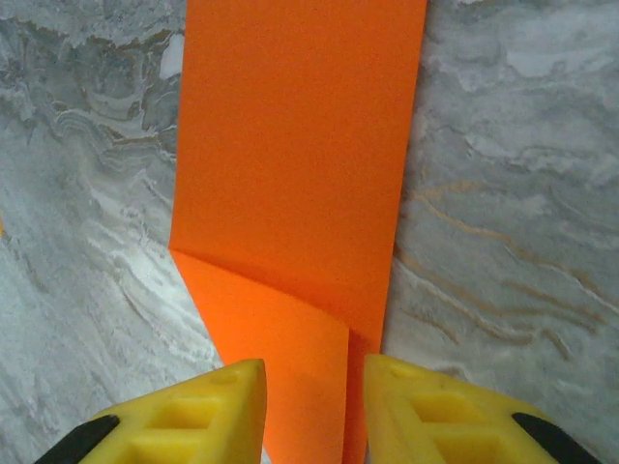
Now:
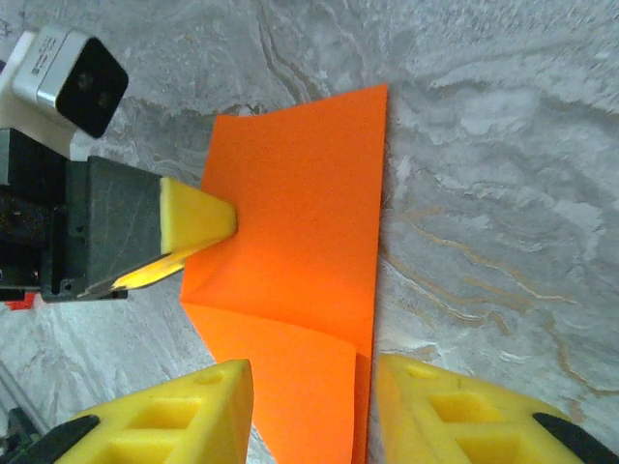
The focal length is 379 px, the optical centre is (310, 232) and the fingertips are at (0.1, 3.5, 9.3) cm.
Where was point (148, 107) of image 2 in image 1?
[38, 34]
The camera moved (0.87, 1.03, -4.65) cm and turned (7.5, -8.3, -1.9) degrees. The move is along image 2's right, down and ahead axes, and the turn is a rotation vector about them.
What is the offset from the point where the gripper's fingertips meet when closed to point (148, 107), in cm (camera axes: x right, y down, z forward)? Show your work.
In image 1: (38, 34)
Lens distortion: small
Corrected for the turn = (38, 34) rotated by (-7.5, 8.3, 1.9) degrees = (130, 100)
Parallax in x = 130 - 148 = -18 px
Pixels from centre = 130 - 310 = -180 px
Depth = (focal length · move right - pixels from centre · move ahead) / parallax = (379 · 0.87 - (-180) · (-4.65)) / (-18) = (329.73 - 837) / (-18) = -507.27 / (-18) = 28.2 cm
Right of the camera ≈ -12.2 cm
Down from the camera ≈ -9.4 cm
From the fingertips = (right, down, depth) - fingertips = (-12.2, -9.4, 28.2) - (0.1, 3.5, 9.3) = (-12.3, -12.9, 18.9) cm
Would the fingertips close on that exact spot? no
